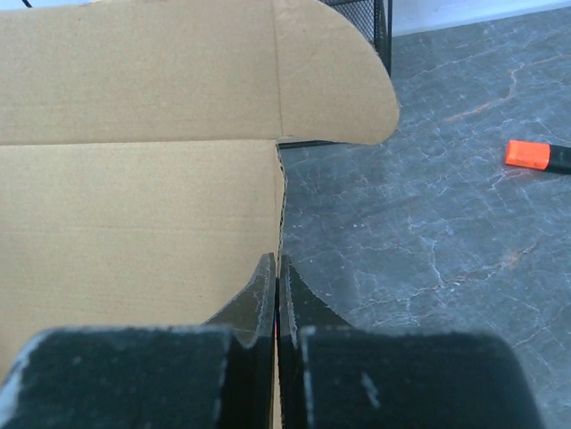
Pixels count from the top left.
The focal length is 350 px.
Question: How far away does the surface at (164, 22) sit from the point where this was shot?
Answer: 14.1 cm.

Question: Camera distance of the surface at (416, 326)?
Answer: 28.3 cm.

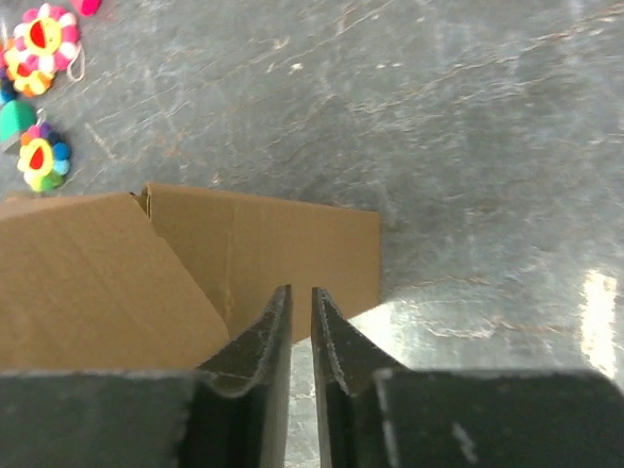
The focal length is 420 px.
Question: How far away does the surface at (324, 42) sit from the point where this was shot?
Answer: 28.8 cm.

Question: Camera distance of the surface at (159, 162)?
Answer: 36.8 cm.

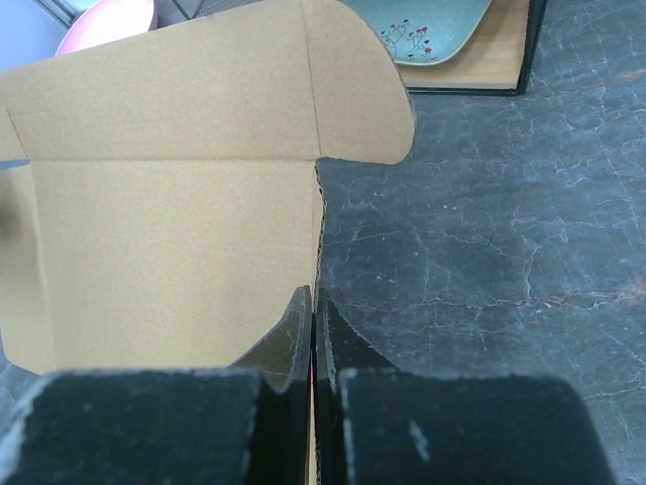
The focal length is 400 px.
Question: How far away does the surface at (562, 295) sit from the point where this was shot?
Answer: 26.3 cm.

Question: Camera distance of the surface at (51, 185)?
Answer: 27.2 cm.

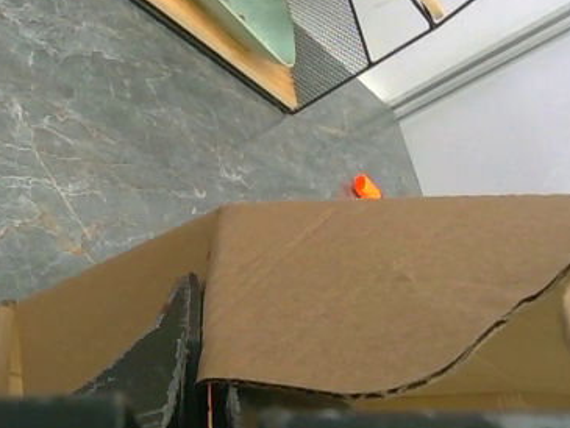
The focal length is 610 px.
Question: How far away does the surface at (250, 194) sit from the point where this was shot?
Answer: 48.4 cm.

Question: Camera distance of the surface at (475, 325)?
Answer: 10.8 cm.

